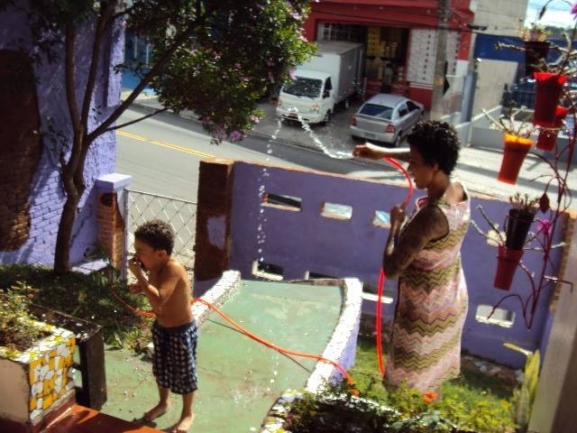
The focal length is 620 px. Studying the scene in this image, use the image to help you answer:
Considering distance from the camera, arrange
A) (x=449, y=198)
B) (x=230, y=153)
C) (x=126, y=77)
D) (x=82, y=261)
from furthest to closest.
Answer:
(x=126, y=77) → (x=230, y=153) → (x=82, y=261) → (x=449, y=198)

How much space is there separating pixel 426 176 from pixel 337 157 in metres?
15.6

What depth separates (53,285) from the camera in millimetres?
5730

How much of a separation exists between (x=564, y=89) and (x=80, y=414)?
9.45ft

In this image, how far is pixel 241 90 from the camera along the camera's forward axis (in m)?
6.13

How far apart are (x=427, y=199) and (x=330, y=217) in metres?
5.07

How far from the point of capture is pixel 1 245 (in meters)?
6.47

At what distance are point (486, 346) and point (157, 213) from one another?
6.35 m

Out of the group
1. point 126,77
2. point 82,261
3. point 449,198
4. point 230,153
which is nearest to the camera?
point 449,198

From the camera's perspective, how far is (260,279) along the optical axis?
842 cm

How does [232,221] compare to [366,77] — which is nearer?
[232,221]

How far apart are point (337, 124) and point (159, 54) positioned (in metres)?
15.5

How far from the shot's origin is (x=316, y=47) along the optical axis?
6367mm

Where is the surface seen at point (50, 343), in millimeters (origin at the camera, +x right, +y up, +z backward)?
(-1129, -602, -2947)

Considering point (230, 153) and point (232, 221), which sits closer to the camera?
point (232, 221)

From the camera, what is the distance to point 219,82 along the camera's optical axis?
6113 millimetres

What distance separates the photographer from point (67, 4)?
14.5 feet

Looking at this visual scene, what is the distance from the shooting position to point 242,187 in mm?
8086

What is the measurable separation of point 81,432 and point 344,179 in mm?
5264

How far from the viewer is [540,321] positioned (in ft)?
25.2

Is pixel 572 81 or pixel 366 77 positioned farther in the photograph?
pixel 366 77

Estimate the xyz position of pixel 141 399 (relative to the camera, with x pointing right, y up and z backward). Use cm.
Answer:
(-97, -120, -407)

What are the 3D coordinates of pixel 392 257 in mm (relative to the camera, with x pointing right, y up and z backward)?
(498, -196, -2965)
